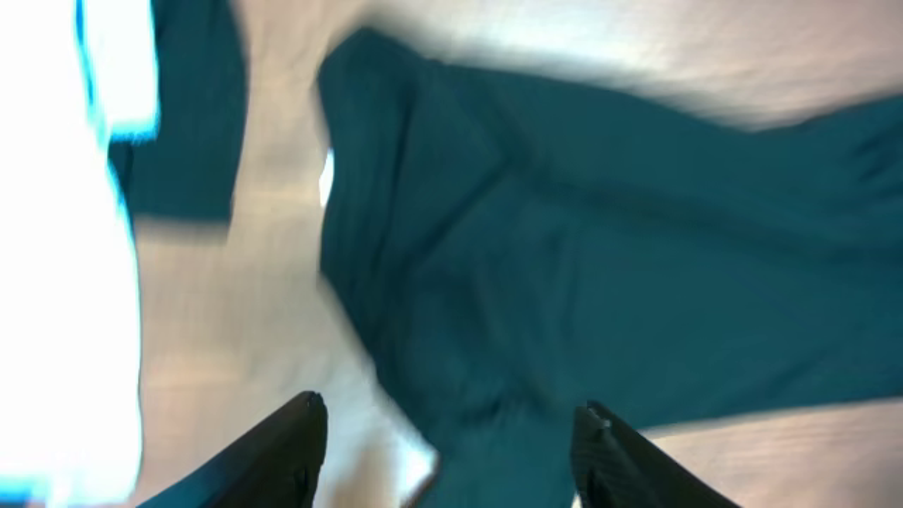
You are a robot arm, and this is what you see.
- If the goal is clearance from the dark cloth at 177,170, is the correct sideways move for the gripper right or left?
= right
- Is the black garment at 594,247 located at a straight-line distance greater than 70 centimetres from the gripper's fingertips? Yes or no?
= no
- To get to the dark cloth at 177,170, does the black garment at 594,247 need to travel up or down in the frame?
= up
